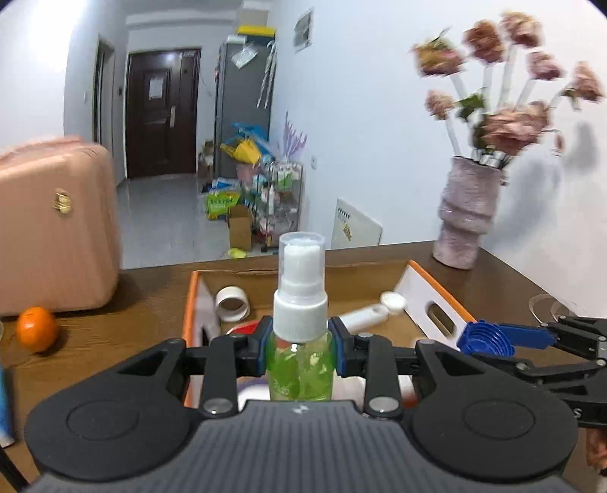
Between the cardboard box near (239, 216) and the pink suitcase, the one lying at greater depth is the cardboard box.
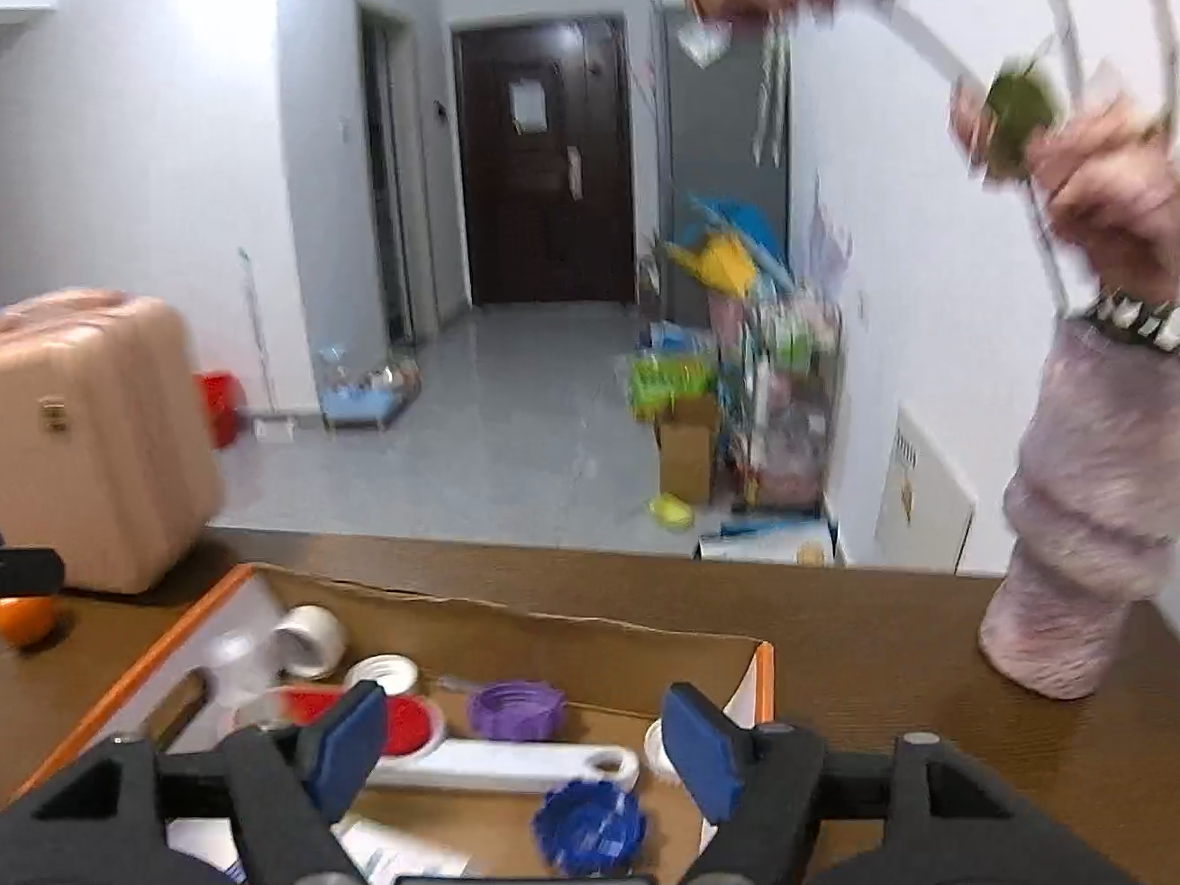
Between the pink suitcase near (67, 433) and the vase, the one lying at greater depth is the pink suitcase.
